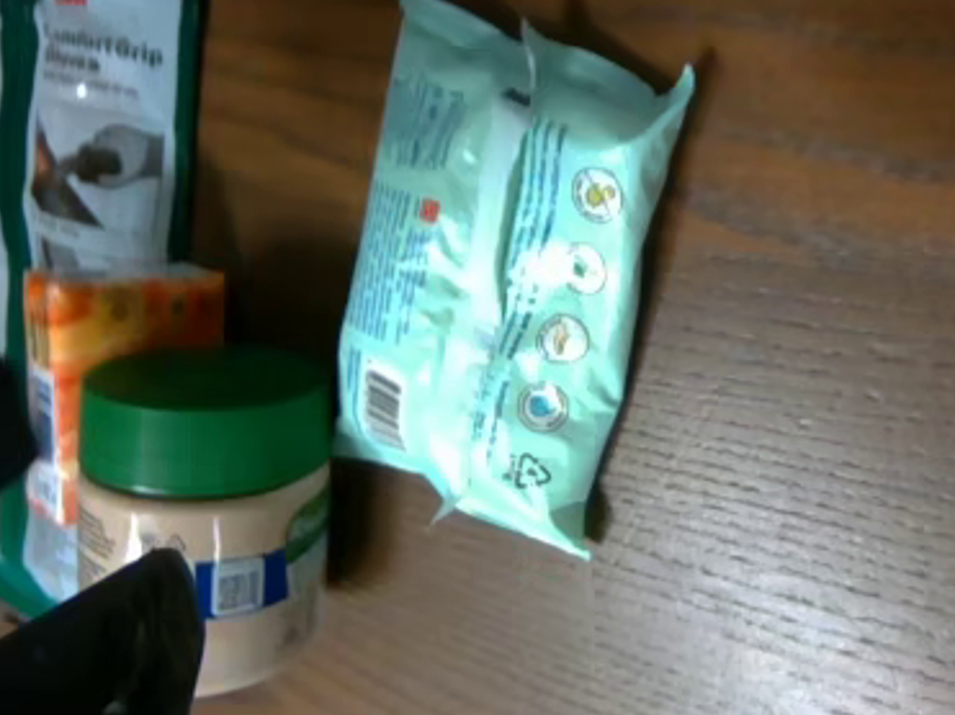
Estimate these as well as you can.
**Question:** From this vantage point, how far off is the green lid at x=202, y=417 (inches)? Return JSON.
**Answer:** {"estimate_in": 8.2}

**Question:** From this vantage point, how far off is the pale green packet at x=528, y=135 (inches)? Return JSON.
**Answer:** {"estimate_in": 7.5}

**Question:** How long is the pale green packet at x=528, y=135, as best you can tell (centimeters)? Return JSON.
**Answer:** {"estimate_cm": 12.3}

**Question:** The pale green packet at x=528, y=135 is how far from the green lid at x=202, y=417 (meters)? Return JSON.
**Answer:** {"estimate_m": 0.108}

